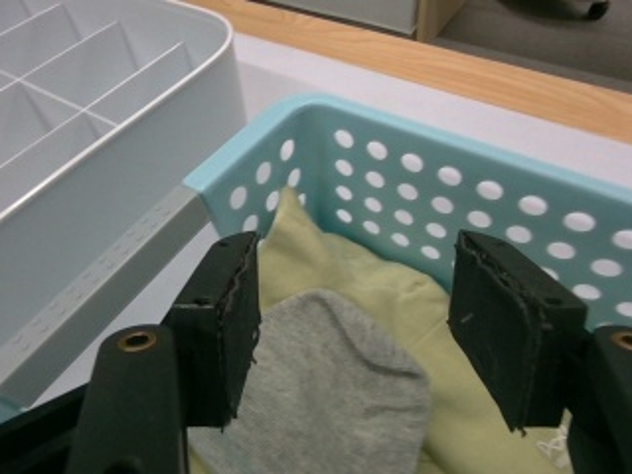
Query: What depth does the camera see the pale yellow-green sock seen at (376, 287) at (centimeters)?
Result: 17.7 cm
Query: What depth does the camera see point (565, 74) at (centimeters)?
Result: 128.6 cm
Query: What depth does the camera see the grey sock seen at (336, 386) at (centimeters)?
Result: 15.2 cm
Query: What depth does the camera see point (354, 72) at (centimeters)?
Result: 32.6 cm
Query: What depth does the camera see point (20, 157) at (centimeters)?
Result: 20.7 cm
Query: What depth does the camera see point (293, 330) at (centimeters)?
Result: 16.5 cm
